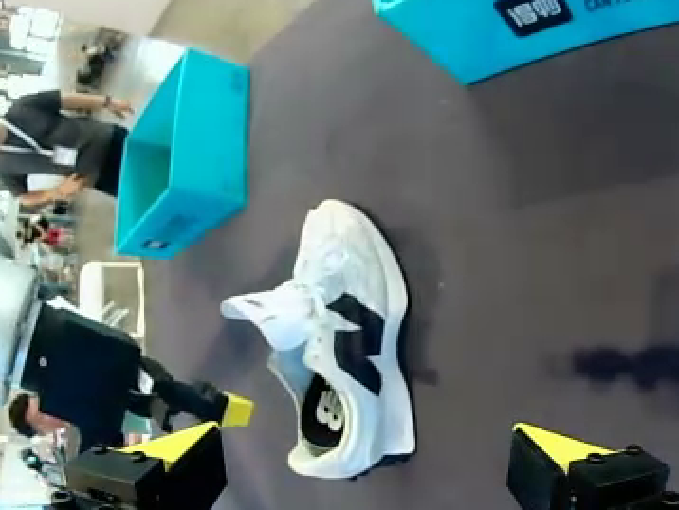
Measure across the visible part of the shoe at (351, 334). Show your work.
True size ≈ 14.7 cm
Endpoints: (272, 370), (407, 310)
Size in the image = √((407 - 272)² + (370 - 310)²) = 148 px
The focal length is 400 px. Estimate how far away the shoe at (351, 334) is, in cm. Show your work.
Depth = focal length × true size / size in the image = 400 × 14.7 / 148 = 39.7 cm
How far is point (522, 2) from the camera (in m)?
0.24
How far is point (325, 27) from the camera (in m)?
0.53
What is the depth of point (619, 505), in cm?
6.1
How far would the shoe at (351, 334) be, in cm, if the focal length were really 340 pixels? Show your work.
Depth = focal length × true size / size in the image = 340 × 14.7 / 148 = 33.8 cm
